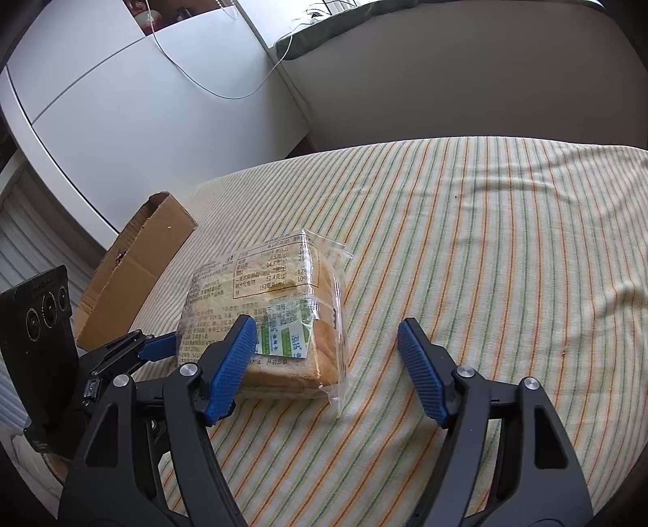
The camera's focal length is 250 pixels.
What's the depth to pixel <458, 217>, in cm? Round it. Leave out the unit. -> 14
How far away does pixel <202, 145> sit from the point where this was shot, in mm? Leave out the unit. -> 471
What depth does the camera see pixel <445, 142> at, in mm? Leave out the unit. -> 197
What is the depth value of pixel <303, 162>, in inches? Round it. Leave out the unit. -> 11
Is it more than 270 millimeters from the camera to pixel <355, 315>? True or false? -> False.
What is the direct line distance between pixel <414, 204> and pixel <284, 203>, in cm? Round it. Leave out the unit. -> 13
